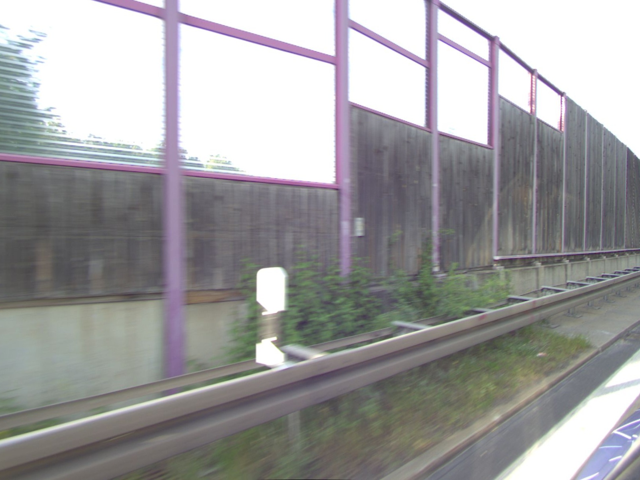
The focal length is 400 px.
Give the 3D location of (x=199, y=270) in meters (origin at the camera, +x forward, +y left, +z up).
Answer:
(3.87, 1.19, -0.29)

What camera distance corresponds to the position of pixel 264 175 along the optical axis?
4.30m

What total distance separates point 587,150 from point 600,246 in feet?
10.4

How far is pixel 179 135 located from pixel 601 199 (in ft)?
43.8

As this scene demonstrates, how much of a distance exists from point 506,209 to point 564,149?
3645mm

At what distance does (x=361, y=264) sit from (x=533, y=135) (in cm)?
588

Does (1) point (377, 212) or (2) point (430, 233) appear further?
(2) point (430, 233)

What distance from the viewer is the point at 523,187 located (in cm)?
828

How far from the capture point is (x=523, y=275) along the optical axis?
7.99 metres

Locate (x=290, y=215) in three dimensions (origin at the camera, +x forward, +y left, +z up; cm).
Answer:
(441, 34, 26)

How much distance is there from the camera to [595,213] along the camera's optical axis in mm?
12107

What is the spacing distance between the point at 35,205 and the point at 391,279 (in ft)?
12.1

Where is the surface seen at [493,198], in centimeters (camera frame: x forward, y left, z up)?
(736, -317, 73)

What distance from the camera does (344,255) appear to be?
479cm

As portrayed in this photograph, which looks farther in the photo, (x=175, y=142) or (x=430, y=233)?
(x=430, y=233)

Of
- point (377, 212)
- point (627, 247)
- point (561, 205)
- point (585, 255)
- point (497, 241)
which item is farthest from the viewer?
point (627, 247)

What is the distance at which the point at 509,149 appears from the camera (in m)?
7.77

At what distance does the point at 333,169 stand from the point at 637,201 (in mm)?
18088

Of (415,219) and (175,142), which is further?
(415,219)

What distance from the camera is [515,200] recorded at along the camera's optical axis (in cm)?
804

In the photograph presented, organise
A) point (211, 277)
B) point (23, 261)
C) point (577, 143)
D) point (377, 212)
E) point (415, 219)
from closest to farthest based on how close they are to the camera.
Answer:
point (23, 261)
point (211, 277)
point (377, 212)
point (415, 219)
point (577, 143)

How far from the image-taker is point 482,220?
23.4 ft

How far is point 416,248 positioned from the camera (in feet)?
19.0
